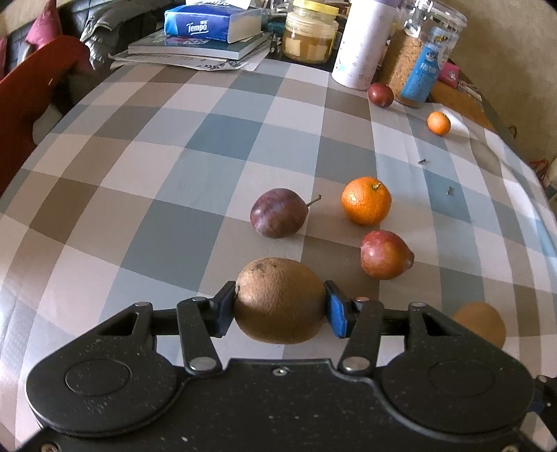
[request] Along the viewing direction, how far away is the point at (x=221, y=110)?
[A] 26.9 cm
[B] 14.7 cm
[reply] [A]
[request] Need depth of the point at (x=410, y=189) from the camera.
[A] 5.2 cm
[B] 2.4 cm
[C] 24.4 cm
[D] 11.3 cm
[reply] [C]
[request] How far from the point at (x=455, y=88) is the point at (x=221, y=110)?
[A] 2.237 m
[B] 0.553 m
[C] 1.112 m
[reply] [B]
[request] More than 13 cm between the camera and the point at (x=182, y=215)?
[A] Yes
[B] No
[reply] [A]
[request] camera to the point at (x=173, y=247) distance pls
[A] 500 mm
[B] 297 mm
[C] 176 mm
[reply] [C]
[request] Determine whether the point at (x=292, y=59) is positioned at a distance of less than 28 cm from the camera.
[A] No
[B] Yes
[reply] [A]
